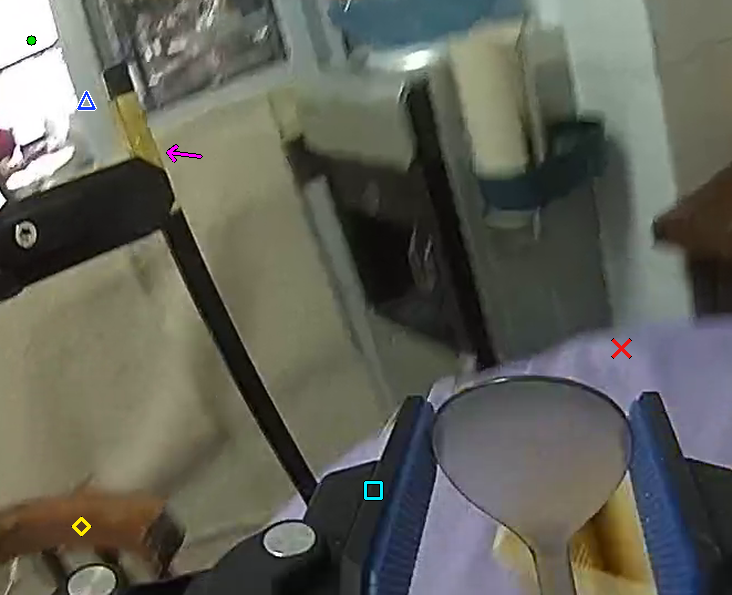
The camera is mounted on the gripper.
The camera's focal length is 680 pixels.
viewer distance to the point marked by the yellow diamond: 63.4 cm
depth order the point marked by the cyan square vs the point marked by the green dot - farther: the point marked by the green dot
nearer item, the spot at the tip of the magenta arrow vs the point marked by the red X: the point marked by the red X
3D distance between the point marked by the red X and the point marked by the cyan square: 53.9 cm
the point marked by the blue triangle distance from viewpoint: 94.2 cm
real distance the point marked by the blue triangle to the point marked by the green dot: 19.9 cm
